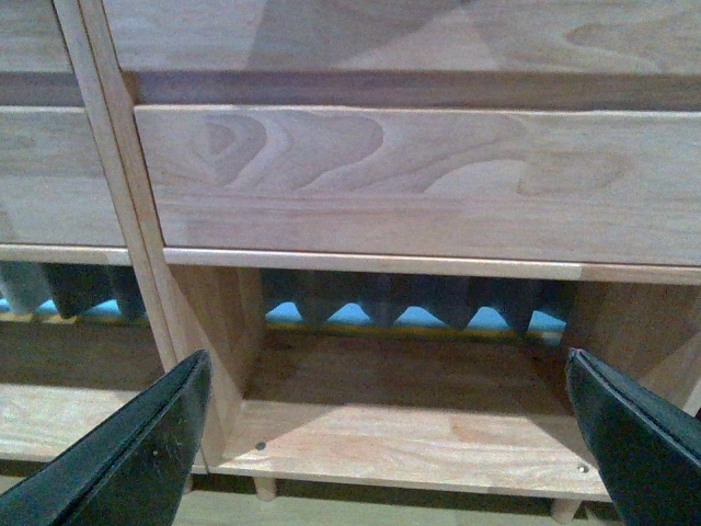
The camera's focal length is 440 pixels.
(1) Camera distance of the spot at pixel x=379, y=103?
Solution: 0.342 metres
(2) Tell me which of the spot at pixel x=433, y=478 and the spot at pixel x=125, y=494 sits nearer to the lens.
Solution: the spot at pixel x=125, y=494
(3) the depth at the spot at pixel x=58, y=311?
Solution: 0.845 metres
